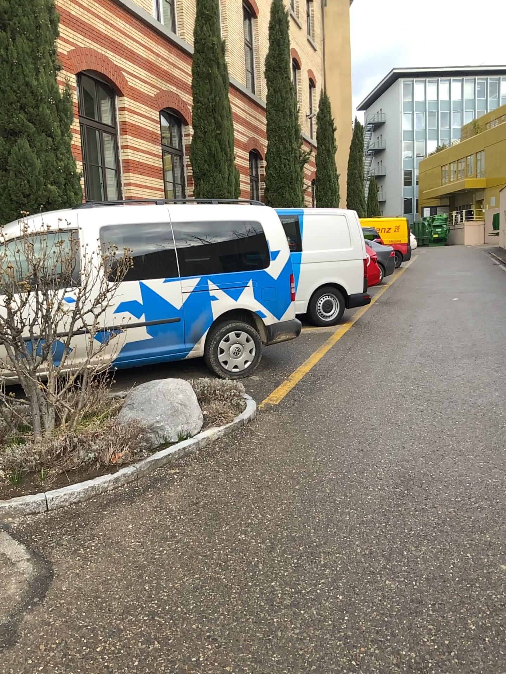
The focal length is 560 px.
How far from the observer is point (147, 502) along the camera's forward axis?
3262 millimetres

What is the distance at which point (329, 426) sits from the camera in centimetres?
433

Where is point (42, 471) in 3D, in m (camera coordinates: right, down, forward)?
(-1.27, 0.86, 3.40)

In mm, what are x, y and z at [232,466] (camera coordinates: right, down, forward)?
(-133, 911, 3740)

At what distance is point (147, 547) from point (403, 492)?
1.49 metres

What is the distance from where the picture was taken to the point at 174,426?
13.0ft

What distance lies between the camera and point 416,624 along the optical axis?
221 centimetres

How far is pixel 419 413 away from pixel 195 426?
177 centimetres

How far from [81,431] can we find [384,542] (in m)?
1.99

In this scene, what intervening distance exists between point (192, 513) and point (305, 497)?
0.66m

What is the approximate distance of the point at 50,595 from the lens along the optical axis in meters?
2.44

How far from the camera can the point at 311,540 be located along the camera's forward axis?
9.25 feet

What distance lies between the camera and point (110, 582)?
252cm

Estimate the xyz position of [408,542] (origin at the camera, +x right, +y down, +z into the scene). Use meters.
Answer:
(0.77, 1.05, 2.77)

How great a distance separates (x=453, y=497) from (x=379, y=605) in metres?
1.07

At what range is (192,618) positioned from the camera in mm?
2270

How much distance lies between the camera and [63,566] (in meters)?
2.65
